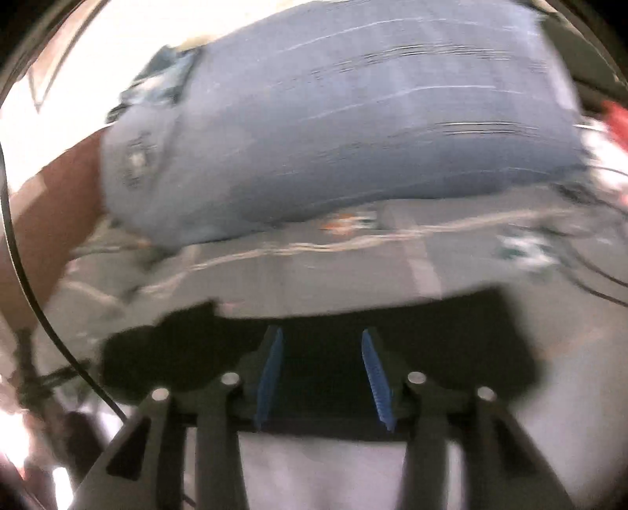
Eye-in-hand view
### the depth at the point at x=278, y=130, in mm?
384 mm

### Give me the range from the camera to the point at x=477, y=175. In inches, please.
13.8 in

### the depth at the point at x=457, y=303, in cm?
20.3 cm

